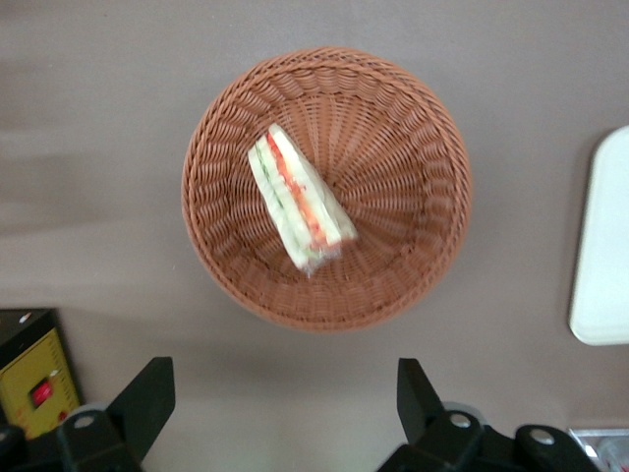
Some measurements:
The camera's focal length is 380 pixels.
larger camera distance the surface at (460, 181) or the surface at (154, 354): The surface at (154, 354).
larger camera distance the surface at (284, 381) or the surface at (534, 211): The surface at (284, 381).
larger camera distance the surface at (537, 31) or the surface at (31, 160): The surface at (31, 160).
